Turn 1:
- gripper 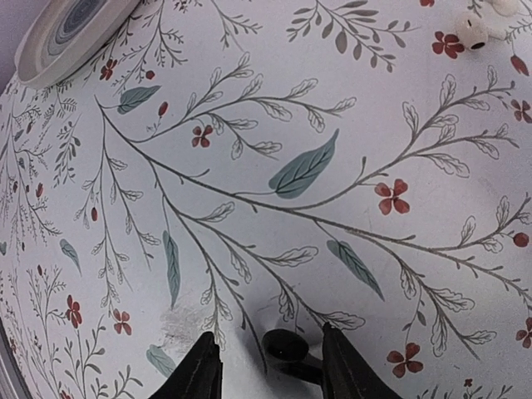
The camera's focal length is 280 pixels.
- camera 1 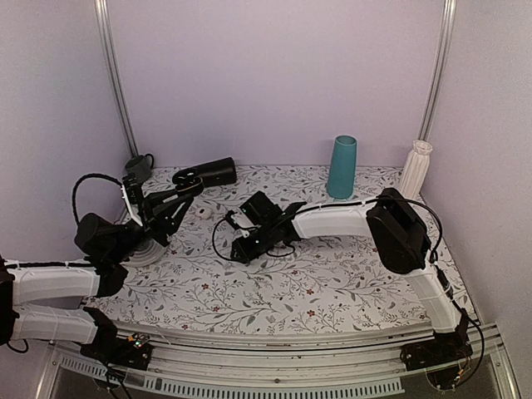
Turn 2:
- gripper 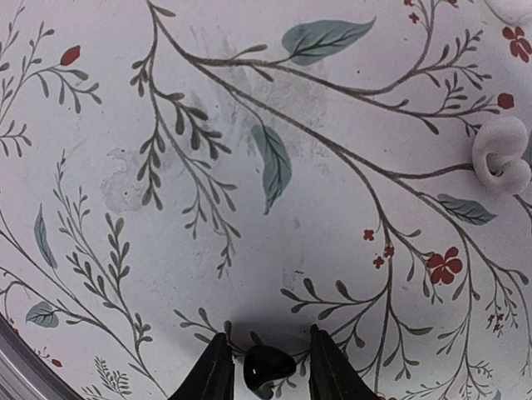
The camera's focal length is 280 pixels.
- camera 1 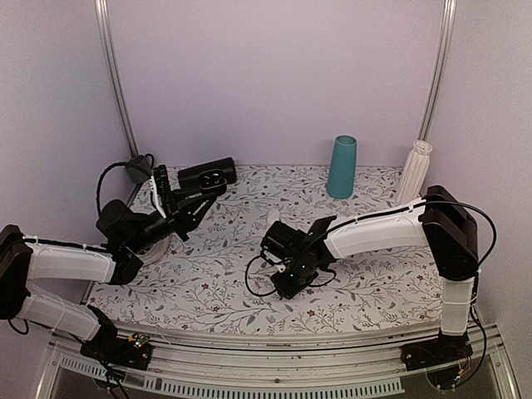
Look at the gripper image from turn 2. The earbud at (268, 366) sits 0.3 in from the gripper's fingertips.
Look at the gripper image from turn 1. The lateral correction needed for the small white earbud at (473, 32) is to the right.
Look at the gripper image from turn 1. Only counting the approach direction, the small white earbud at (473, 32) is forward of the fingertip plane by 1.8 in.
